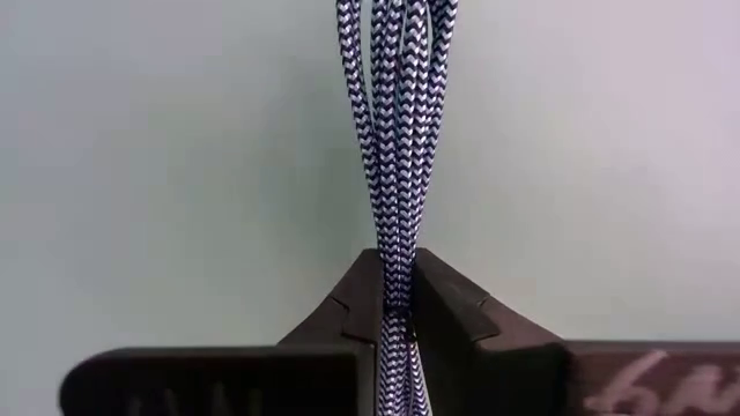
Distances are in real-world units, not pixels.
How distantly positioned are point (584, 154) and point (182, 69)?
0.446ft

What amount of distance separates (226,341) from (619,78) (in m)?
0.163

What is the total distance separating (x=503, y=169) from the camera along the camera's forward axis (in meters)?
0.129

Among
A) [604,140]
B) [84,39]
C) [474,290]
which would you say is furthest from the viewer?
[604,140]

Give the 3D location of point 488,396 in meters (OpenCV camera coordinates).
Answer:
(0.017, 0.028, 0.054)

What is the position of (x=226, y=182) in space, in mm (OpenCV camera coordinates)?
(-45, -7, 120)

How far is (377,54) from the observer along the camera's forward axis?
0.085m

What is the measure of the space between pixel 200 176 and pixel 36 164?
4.9cm

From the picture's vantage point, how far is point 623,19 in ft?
0.410

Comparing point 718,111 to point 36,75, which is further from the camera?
point 718,111

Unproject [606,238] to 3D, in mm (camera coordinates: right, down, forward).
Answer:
(88, 13, 138)

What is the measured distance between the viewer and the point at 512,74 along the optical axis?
0.124 metres

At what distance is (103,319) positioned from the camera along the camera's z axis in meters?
0.123

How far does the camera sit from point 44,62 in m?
0.109

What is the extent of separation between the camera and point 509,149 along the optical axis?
0.421 ft

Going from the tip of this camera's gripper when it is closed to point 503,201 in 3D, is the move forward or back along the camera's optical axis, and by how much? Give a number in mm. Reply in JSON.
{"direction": "forward", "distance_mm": 22}

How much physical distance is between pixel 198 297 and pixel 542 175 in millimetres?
125

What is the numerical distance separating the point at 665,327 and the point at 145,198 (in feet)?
0.647

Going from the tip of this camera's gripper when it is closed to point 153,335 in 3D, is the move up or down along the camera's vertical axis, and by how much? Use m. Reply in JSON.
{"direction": "down", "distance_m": 0.026}

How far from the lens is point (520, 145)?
12.8cm

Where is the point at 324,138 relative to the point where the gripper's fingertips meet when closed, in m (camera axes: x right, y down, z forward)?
(-0.025, -0.040, 0.011)

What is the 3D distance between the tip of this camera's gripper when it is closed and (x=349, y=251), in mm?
26

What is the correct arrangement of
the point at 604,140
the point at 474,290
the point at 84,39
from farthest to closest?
the point at 604,140 → the point at 84,39 → the point at 474,290

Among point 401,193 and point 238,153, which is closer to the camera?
point 401,193

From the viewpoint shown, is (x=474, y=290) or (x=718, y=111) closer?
(x=474, y=290)

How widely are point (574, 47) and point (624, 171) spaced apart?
0.048 metres

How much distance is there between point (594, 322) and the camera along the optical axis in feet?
0.471
